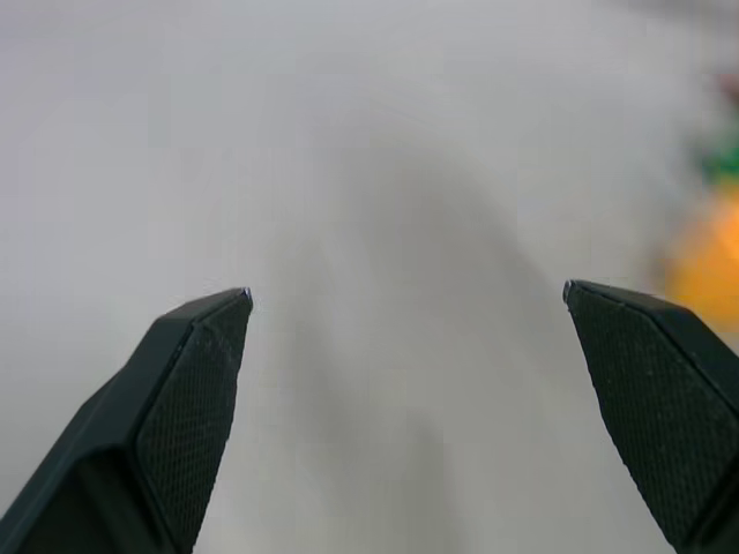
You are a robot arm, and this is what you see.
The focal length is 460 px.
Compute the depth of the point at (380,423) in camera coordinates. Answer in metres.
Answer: The distance between the lens and the point at (380,423) is 0.149 m.
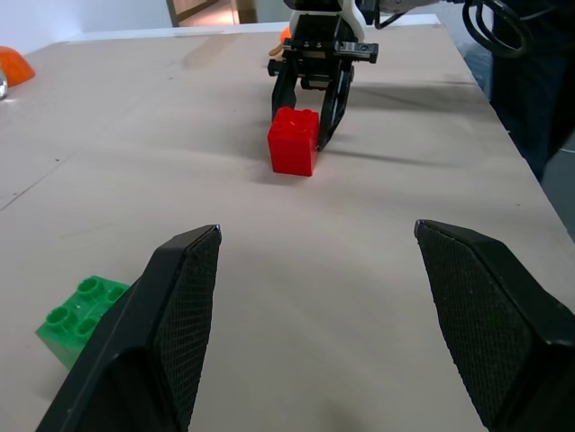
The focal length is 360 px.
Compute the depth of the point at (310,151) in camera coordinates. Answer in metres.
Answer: The distance between the lens and the point at (310,151) is 0.252 m.
